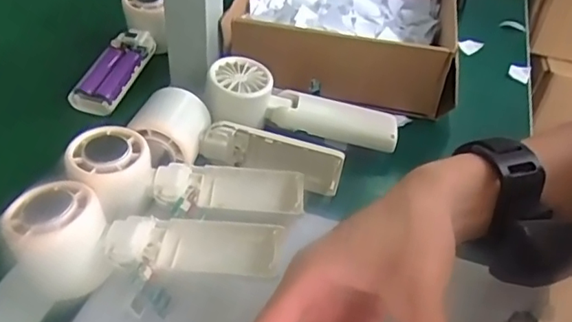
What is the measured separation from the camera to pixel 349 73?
49.6 cm

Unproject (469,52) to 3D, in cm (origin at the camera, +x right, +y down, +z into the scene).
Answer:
(20.5, -12.1, 61.4)

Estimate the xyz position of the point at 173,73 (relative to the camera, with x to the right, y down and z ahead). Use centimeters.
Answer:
(-10.6, -8.2, 52.0)

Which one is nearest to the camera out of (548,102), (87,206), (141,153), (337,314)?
(337,314)

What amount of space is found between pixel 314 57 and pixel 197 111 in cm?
12.4

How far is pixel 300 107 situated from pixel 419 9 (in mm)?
231

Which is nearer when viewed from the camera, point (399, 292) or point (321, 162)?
point (399, 292)

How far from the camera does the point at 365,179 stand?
0.460 metres

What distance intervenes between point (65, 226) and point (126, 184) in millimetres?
59

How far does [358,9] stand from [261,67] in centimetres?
17.4

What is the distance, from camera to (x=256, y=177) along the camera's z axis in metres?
0.412

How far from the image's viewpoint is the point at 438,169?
0.297 meters

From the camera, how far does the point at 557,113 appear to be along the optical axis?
0.764m

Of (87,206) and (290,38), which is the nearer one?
(87,206)

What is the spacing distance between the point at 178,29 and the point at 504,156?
30.2 centimetres

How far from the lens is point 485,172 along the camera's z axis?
0.307 m

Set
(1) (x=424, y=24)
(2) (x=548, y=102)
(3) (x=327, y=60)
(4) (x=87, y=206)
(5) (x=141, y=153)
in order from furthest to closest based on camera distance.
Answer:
(2) (x=548, y=102) → (1) (x=424, y=24) → (3) (x=327, y=60) → (5) (x=141, y=153) → (4) (x=87, y=206)

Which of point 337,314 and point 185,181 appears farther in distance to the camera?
point 185,181

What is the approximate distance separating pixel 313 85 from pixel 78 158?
0.212 metres

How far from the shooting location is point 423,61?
1.558 feet

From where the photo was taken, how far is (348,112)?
1.544ft

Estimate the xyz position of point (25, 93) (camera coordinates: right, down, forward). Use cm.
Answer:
(-33.6, -8.7, 70.8)

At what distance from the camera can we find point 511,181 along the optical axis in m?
0.311
